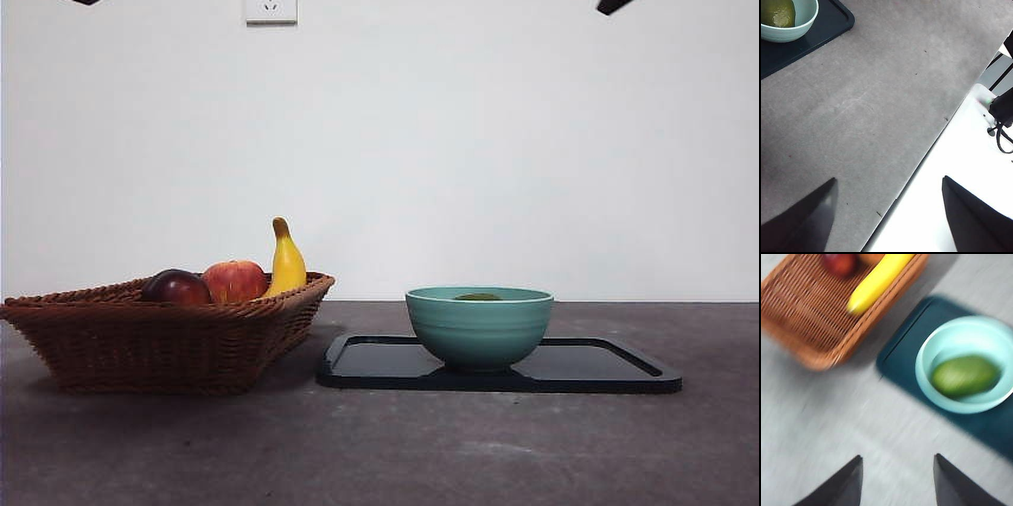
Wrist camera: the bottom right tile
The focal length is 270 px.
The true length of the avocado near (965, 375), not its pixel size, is 77 mm.
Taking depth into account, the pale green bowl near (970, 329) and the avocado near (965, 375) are 66 mm apart.
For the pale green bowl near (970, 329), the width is 127 mm.
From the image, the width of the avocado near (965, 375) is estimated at 48 mm.
